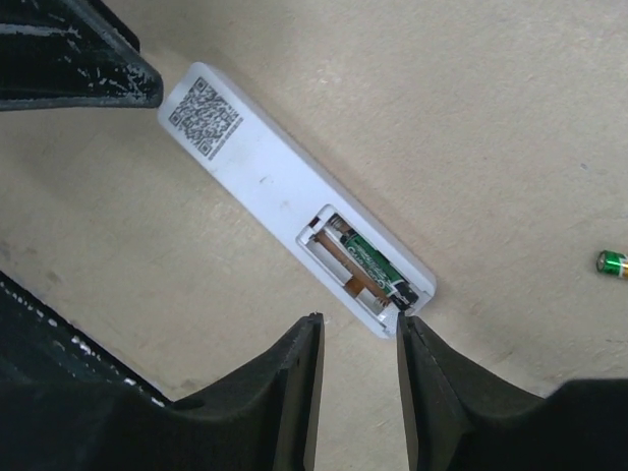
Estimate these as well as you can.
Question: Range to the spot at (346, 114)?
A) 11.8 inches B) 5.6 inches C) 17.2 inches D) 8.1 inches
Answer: D) 8.1 inches

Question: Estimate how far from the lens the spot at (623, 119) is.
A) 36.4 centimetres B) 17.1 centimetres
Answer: B) 17.1 centimetres

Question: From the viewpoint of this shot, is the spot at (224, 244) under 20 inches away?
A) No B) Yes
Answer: B) Yes

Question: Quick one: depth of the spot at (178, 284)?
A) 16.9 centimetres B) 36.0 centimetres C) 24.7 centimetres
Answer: C) 24.7 centimetres

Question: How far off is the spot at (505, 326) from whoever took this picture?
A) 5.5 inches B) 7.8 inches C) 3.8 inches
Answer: B) 7.8 inches

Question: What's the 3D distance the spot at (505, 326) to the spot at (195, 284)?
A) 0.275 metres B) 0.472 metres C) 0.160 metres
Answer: C) 0.160 metres

